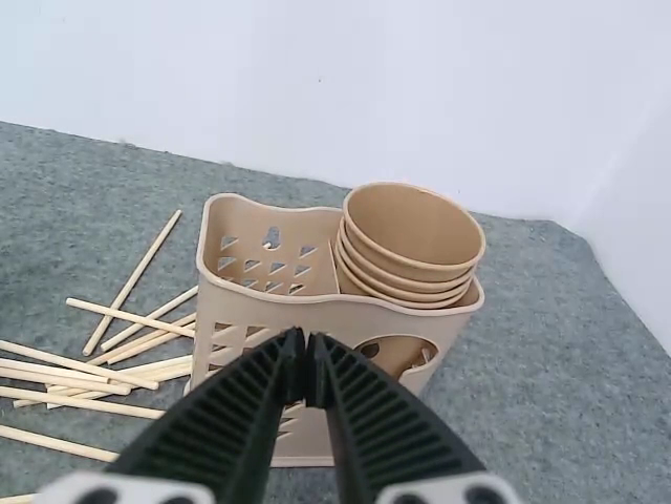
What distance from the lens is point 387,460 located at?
85mm

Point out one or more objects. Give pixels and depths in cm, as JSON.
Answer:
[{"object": "basket", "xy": [263, 316], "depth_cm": 21.5}]

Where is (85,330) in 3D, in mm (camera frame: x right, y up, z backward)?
(-189, -56, -344)

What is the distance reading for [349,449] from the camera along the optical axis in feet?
0.290

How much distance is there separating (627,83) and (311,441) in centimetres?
58.0

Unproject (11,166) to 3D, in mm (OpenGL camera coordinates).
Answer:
(-329, 85, -465)

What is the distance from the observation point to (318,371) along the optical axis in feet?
0.394

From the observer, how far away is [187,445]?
86 mm

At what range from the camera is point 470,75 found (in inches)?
21.97

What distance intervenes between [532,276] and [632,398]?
0.173 m

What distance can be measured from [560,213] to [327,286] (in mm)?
554

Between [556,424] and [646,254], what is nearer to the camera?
[556,424]

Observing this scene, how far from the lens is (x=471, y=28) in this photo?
526mm

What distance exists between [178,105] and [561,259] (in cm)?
51.9

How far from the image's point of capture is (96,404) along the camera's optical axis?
301 millimetres

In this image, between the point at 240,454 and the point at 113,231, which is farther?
the point at 113,231

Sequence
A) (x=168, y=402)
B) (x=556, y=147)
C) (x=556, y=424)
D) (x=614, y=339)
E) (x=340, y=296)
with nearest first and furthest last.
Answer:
(x=340, y=296) → (x=168, y=402) → (x=556, y=424) → (x=614, y=339) → (x=556, y=147)

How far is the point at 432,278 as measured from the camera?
21.8 cm
